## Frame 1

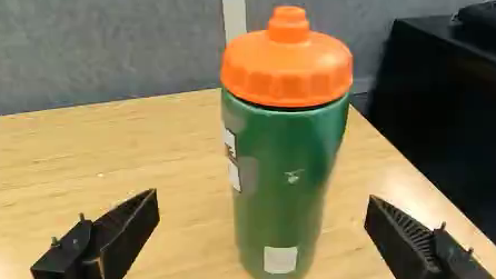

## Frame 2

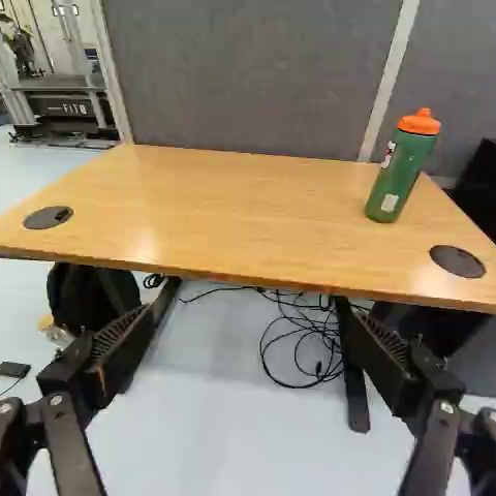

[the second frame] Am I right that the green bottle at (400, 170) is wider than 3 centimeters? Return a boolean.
true
